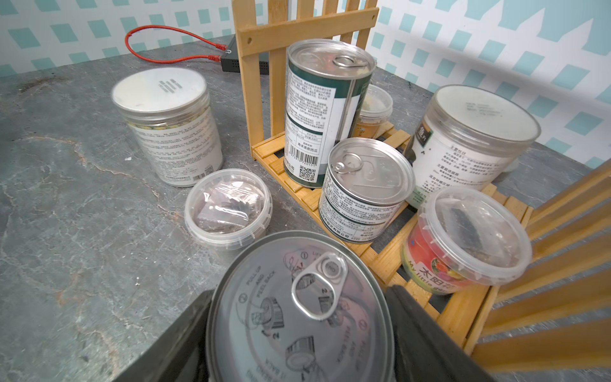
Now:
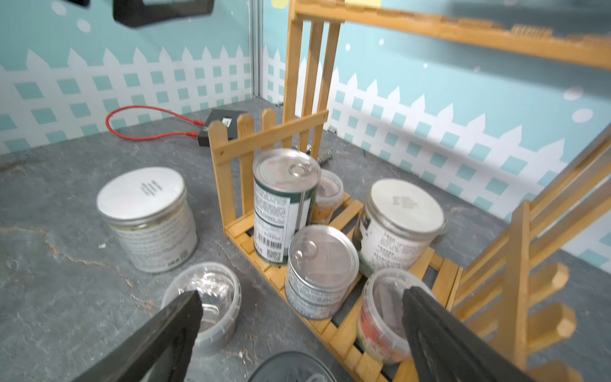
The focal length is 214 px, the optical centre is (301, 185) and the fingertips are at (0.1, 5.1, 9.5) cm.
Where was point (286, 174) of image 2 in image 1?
[330, 63]
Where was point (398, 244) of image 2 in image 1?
[469, 161]
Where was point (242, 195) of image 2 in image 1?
[271, 113]
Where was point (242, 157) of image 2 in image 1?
[272, 53]
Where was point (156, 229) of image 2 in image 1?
[177, 131]
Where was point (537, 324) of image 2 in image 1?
out of view
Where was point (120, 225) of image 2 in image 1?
[139, 121]
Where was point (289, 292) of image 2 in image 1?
[325, 210]
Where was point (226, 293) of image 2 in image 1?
[255, 201]
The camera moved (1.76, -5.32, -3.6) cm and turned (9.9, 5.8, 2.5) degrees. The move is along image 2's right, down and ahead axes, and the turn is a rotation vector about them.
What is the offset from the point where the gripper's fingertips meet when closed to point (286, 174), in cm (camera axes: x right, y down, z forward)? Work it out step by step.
Same point in image 1: (330, 63)
Lens distortion: small, but non-square pixels can throw off triangulation
Estimated depth ≈ 23.3 cm
Right of the camera ≈ -1.5 cm
Down from the camera ≈ -1.1 cm
Offset = (right, down, depth) - fingertips = (-1.5, -1.1, 23.3) - (0.1, 5.1, 9.5) = (-1.6, -6.2, 13.8) cm
Between the fingers? no
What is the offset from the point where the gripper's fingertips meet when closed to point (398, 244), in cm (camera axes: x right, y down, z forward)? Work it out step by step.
Same point in image 1: (469, 161)
Lens distortion: small, but non-square pixels can throw off triangulation
Estimated depth ≈ 23.5 cm
Right of the camera ≈ 10.8 cm
Down from the camera ≈ 6.1 cm
Offset = (right, down, depth) - fingertips = (10.8, 6.1, 23.5) - (0.1, 5.1, 9.5) = (10.7, 1.0, 14.0) cm
Between the fingers? no
